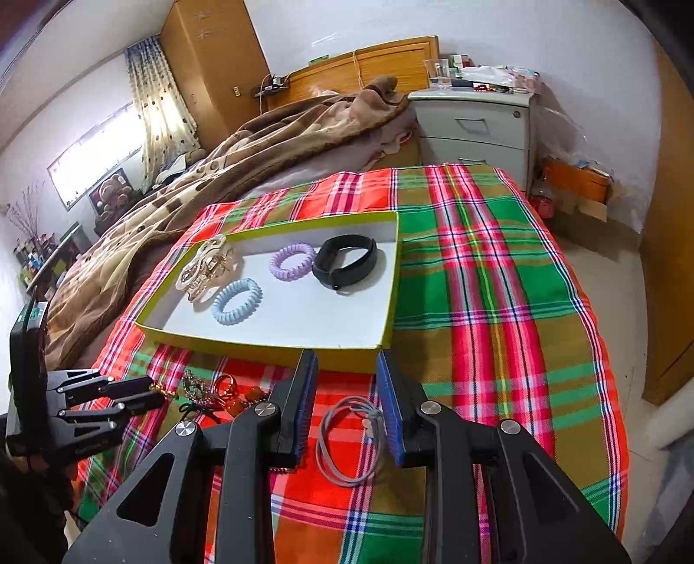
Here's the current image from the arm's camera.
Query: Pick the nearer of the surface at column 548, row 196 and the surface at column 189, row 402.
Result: The surface at column 189, row 402.
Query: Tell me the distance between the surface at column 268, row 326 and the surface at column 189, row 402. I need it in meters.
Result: 0.102 m.
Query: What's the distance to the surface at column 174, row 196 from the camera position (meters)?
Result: 0.856 m.
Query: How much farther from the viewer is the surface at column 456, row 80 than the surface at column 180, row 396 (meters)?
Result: 0.458 m.
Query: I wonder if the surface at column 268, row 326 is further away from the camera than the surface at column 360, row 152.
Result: No.
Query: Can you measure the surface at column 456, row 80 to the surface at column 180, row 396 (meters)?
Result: 1.093 m.
